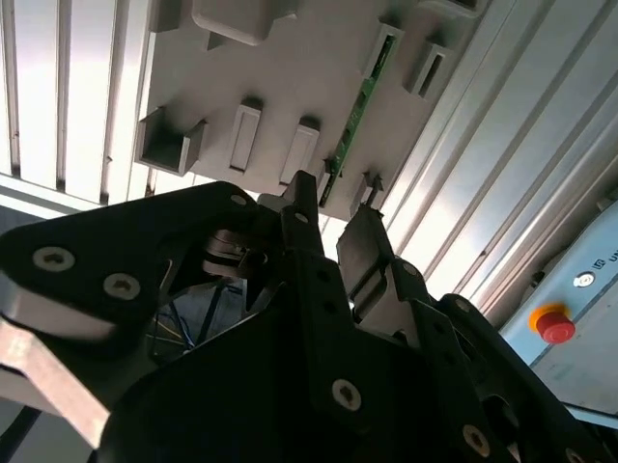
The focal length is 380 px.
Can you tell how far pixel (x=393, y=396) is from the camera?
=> 76 mm
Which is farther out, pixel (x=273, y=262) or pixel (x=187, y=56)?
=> Pixel (x=187, y=56)
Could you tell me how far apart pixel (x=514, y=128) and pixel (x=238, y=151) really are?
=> 222 mm
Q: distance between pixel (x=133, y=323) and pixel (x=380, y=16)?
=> 269 mm
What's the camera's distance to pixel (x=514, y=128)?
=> 305 mm
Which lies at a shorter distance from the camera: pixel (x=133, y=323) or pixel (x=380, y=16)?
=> Pixel (x=133, y=323)
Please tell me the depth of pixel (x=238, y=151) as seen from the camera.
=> 309 mm
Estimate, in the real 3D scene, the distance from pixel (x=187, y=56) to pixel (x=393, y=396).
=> 281 mm
